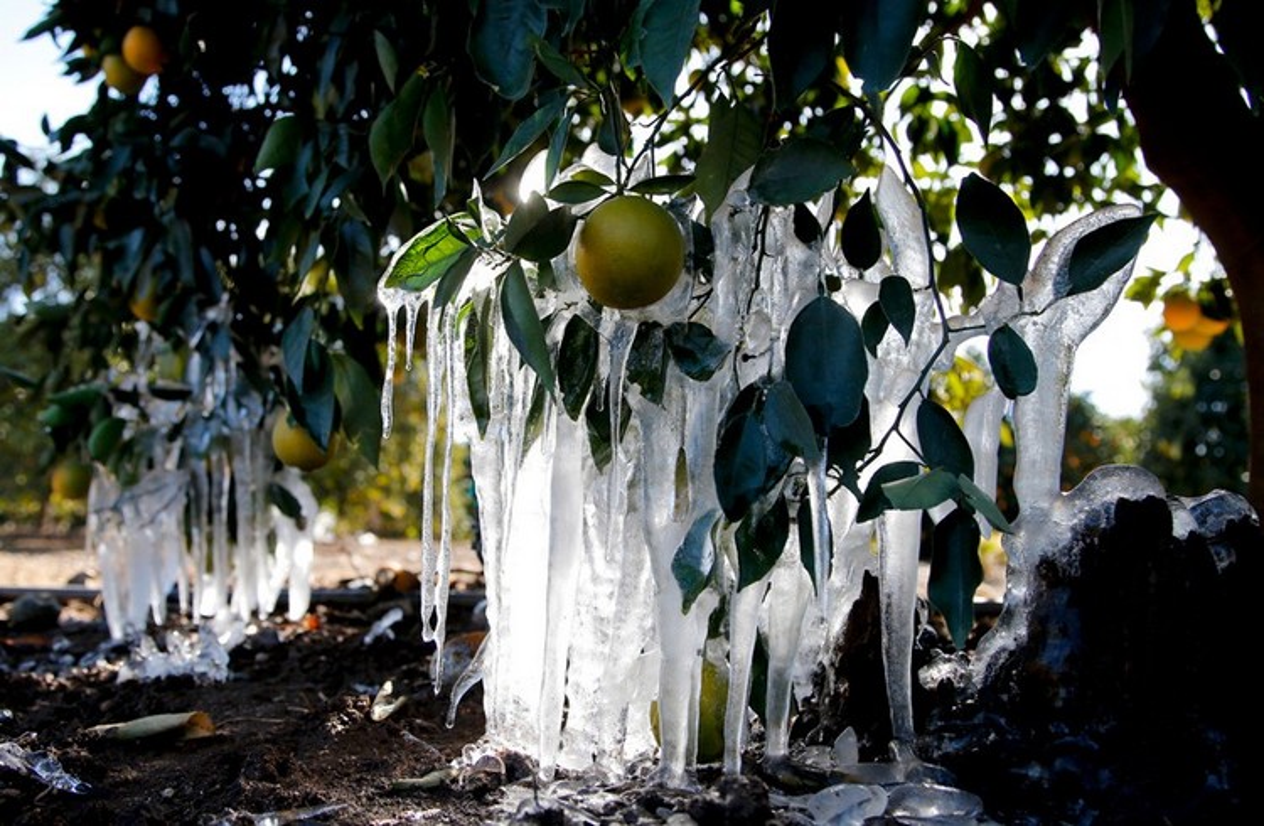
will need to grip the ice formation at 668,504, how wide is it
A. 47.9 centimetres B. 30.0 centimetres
A
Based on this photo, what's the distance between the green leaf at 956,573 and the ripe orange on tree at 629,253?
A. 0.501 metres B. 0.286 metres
B
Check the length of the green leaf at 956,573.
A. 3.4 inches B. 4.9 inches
A
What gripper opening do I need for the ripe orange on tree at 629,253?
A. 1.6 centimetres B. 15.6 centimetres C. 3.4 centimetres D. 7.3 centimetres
D
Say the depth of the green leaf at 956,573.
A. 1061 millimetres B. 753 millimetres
A
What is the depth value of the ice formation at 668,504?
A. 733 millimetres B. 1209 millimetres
B
